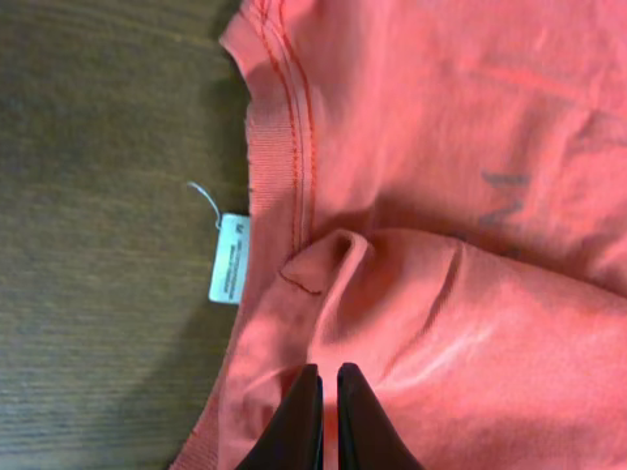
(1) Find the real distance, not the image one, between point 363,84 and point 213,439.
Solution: About 0.141 metres, straight-line.
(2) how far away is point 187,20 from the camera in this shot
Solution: Close to 0.153 metres.
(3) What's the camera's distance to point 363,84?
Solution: It's roughly 0.158 metres from the lens.
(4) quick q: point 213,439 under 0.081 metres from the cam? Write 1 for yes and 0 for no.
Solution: 0
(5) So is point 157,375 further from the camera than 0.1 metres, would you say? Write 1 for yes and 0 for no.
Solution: 1
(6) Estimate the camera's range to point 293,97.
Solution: Maybe 0.152 metres.
